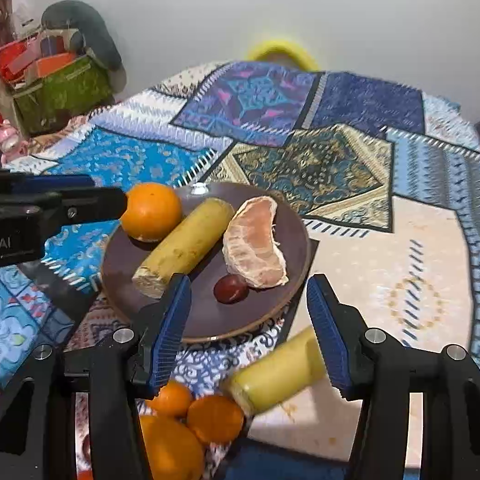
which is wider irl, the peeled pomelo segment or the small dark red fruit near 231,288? the peeled pomelo segment
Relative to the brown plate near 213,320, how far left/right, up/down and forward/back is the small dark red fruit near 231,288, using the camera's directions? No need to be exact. right 14 millimetres, then up 24 millimetres, then forward 7 millimetres
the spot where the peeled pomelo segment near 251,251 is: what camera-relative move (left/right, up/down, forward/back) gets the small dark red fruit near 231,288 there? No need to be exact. right 16 millimetres, then up 26 millimetres, then forward 21 millimetres
